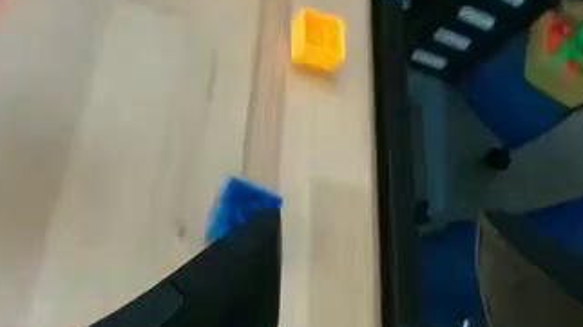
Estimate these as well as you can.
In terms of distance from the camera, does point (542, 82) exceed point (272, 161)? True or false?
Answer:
true
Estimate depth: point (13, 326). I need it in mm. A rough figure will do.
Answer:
266 millimeters
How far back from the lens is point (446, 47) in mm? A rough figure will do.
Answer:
676 millimeters
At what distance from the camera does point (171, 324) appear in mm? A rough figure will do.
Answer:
64 millimeters
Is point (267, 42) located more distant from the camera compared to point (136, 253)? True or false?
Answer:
true
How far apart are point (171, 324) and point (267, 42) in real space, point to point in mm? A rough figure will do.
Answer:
352 millimeters
